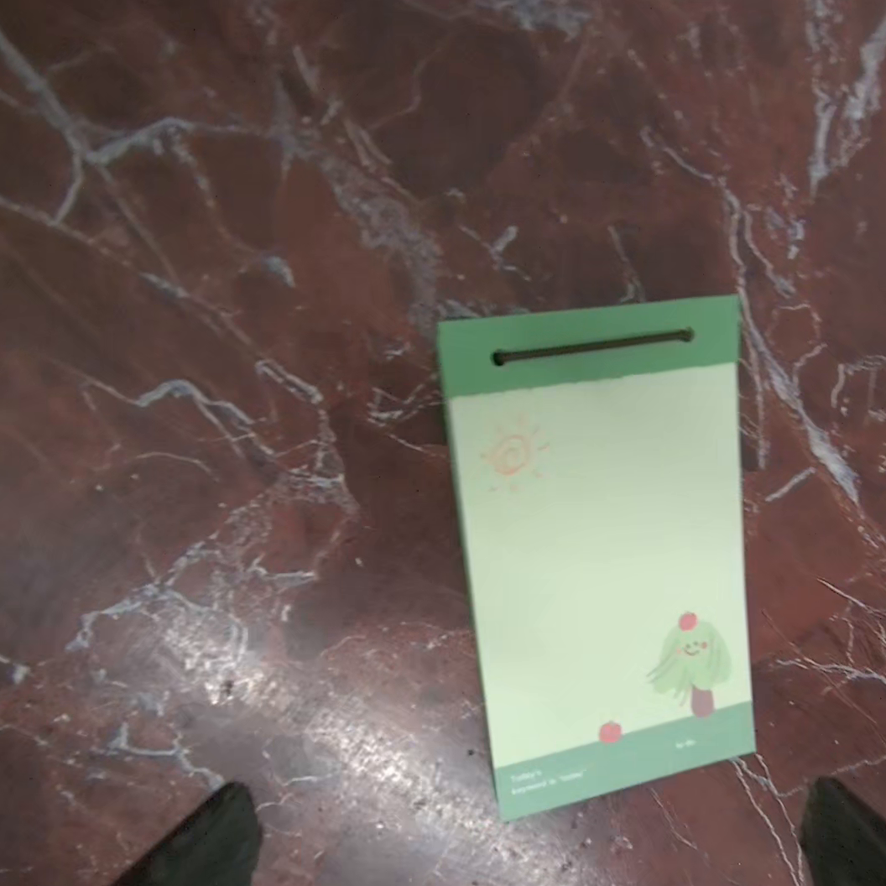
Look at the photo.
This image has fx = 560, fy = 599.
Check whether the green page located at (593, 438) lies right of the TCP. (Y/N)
Y

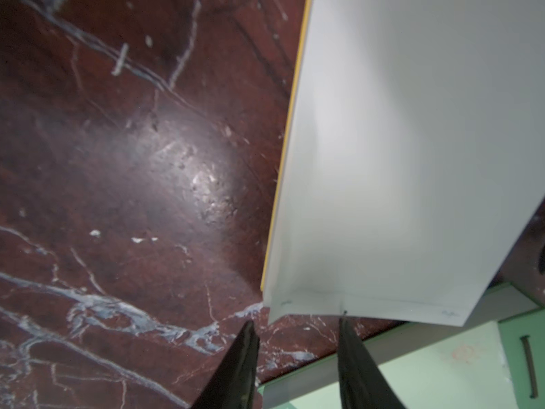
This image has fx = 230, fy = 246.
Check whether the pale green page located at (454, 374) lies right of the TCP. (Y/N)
Y

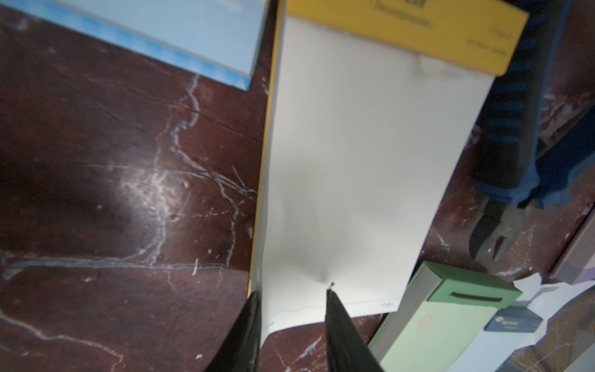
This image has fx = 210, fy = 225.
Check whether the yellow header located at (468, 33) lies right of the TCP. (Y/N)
Y

